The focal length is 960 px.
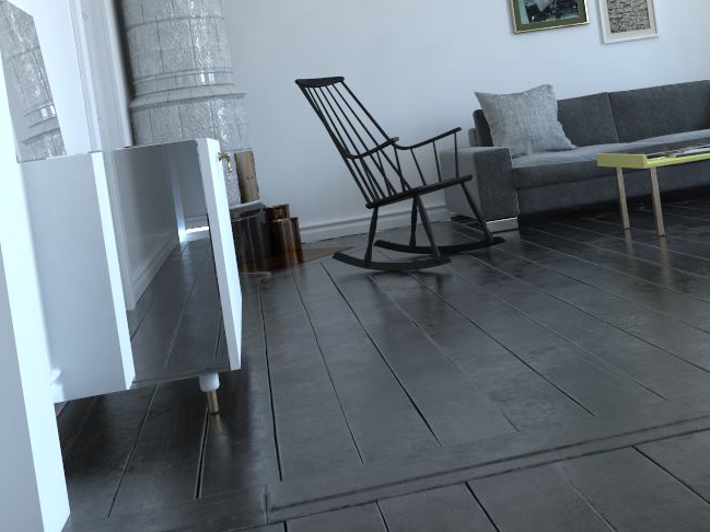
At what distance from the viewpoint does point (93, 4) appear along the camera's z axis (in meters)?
5.21

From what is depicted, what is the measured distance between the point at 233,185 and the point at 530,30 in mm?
2367

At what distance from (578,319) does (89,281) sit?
1492mm

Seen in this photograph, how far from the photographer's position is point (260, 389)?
2860mm

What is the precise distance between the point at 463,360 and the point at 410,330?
0.54 meters

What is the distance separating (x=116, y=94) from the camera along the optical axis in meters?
5.28

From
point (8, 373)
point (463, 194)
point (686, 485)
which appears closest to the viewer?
point (686, 485)

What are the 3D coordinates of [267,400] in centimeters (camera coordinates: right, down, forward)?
(-24, 36, 273)

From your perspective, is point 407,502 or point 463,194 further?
point 463,194

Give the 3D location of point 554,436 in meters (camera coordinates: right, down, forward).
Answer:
(0.42, 0.35, 2.04)

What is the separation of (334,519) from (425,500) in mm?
169

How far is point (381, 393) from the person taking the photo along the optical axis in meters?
2.61

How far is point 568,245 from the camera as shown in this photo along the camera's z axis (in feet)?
15.2

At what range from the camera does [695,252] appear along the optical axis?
12.8 ft

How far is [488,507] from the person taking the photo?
1764mm

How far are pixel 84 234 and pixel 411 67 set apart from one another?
170 inches

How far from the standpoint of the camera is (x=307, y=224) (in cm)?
655

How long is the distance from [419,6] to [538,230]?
2023 mm

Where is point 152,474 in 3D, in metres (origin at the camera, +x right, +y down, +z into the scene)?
(-0.45, 0.46, 2.27)

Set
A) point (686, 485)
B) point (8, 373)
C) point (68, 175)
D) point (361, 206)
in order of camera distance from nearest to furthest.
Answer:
point (686, 485) → point (8, 373) → point (68, 175) → point (361, 206)

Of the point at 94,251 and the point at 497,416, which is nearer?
the point at 497,416

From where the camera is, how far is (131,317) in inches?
101

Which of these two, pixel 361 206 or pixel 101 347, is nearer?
pixel 101 347
